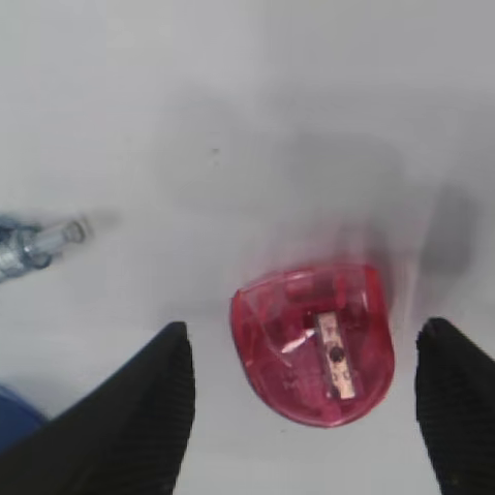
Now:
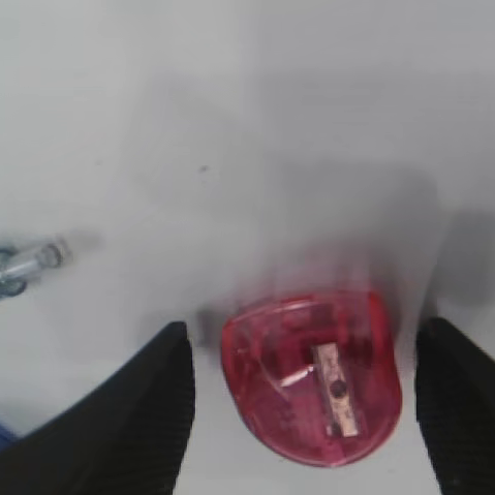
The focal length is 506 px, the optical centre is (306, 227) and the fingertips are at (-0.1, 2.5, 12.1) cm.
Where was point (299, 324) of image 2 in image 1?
[301, 294]
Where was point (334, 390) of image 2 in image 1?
[333, 355]
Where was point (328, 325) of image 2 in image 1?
[327, 294]
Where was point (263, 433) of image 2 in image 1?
[267, 394]
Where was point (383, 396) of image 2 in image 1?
[378, 360]
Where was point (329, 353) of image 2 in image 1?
[328, 322]
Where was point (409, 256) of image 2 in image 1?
[401, 231]
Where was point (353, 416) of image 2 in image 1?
[350, 379]
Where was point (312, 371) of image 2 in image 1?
[313, 336]
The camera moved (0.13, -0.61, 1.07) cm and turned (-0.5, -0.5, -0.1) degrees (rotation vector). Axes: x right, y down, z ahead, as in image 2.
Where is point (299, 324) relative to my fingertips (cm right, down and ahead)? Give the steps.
In image 1: (301, 294)
Lens distortion: small
With the camera's turn undone = (301, 294) rotated by (0.5, 0.5, 0.1) degrees = (305, 290)
Shift in y = 290 - 324 = -34 px
Pixels from centre = 290 - 227 = 63 px
Depth = (focal length × move down - pixels from centre × move ahead) / shift = (506 × (-0.61) - 63 × 1.07) / (-34) = (-308.66 - 67.41) / (-34) = -376.07 / (-34) = 11.1 cm
Right of the camera = (x - centre x) × depth / focal length = (299 - 306) × 11.1 / 506 = -0.2 cm
Down from the camera = (y - centre y) × depth / focal length = (324 - 227) × 11.1 / 506 = 2.1 cm
Offset = (right, down, depth) - fingertips = (-0.2, 2.1, 11.1) - (-0.1, 2.5, 12.1) = (-0.1, -0.4, -1.0) cm
Would the fingertips close on that exact spot? yes
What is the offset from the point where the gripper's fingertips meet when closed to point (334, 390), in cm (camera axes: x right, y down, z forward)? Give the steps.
In image 1: (333, 355)
Lens distortion: small
With the camera's turn undone = (333, 355) rotated by (0.5, 0.5, 0.1) degrees = (337, 350)
Shift in y = 350 - 390 = -40 px
Pixels from centre = 350 - 227 = 123 px
Depth = (focal length × move down - pixels from centre × move ahead) / shift = (506 × (-0.61) - 123 × 1.07) / (-40) = (-308.66 - 131.61) / (-40) = -440.27 / (-40) = 11.0 cm
Right of the camera = (x - centre x) × depth / focal length = (334 - 306) × 11.0 / 506 = 0.6 cm
Down from the camera = (y - centre y) × depth / focal length = (390 - 227) × 11.0 / 506 = 3.5 cm
Offset = (right, down, depth) - fingertips = (0.6, 3.5, 11.0) - (-0.1, 2.5, 12.1) = (0.7, 1.0, -1.1) cm
Would the fingertips close on that exact spot? yes
